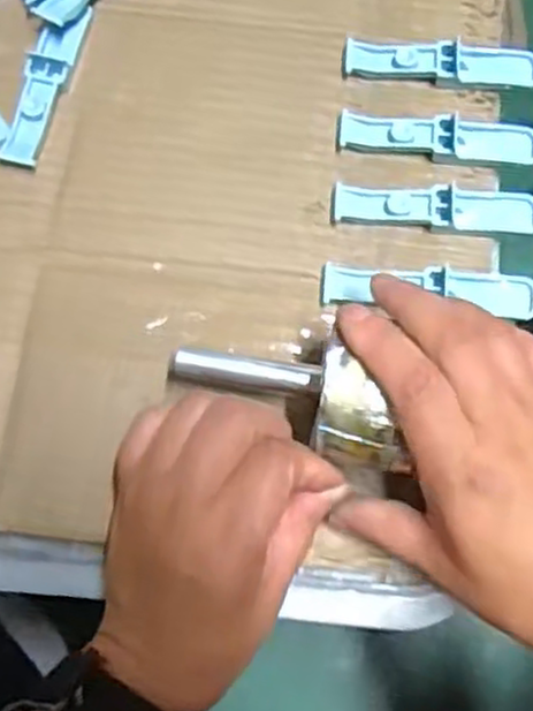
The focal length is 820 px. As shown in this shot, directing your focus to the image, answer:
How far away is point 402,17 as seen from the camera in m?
0.431

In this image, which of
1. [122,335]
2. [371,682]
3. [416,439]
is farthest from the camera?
[371,682]

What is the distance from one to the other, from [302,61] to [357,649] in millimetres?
432

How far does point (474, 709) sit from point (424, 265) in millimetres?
385

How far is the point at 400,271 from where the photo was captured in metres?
0.392

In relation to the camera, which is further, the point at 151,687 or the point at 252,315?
the point at 252,315

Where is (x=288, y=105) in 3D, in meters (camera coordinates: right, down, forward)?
(0.011, -0.129, 0.419)

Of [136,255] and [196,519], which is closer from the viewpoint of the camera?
[196,519]

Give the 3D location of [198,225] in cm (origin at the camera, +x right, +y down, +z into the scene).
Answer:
(-3.4, -6.5, 40.6)

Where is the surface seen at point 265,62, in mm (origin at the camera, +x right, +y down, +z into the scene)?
(-1, -154, 426)

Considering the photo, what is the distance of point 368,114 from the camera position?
1.353 ft

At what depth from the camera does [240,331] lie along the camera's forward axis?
1.282 ft

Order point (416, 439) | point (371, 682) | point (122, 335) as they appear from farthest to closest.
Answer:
point (371, 682) → point (122, 335) → point (416, 439)

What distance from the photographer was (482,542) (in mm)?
301

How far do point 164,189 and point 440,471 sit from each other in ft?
0.663

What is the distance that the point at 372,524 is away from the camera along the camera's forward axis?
0.348 m

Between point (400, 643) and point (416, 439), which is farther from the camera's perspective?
point (400, 643)

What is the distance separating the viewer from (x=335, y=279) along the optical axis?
0.392 metres

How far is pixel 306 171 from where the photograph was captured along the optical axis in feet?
1.348

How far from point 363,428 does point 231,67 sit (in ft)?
0.711

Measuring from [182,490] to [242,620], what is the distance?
2.15 inches

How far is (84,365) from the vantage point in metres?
0.386

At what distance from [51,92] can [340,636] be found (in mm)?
443
